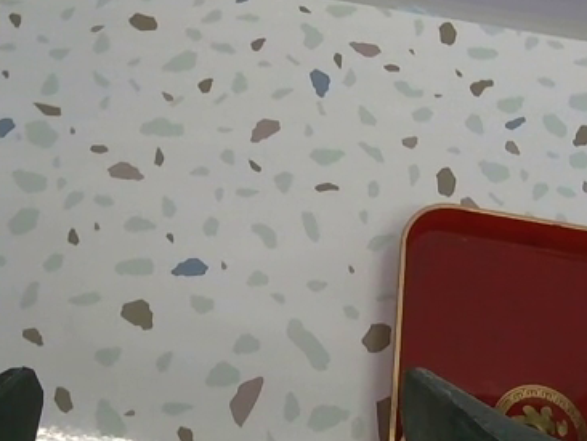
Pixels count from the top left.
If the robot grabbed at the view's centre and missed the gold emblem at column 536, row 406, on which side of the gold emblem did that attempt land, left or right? Left
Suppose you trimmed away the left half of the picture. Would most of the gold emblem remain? Yes
